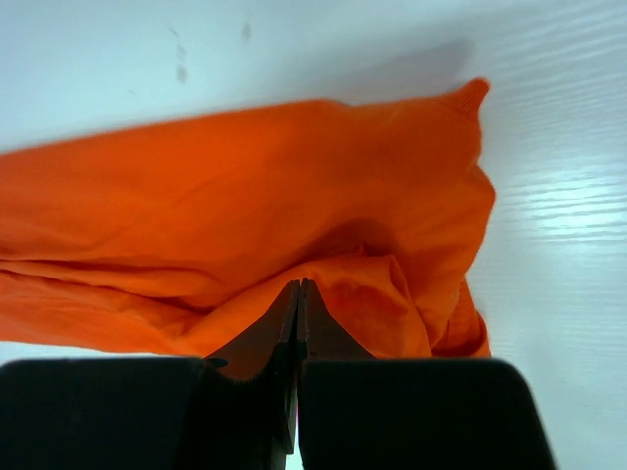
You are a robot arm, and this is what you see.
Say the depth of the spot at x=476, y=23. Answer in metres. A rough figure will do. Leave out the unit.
0.15
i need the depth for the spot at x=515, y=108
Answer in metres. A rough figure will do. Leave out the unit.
0.17
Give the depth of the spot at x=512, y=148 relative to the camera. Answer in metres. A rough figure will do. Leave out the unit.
0.17
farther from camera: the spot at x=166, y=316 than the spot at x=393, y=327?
yes
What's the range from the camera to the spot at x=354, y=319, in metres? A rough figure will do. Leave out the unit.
0.20
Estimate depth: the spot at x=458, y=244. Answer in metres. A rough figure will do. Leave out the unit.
0.18
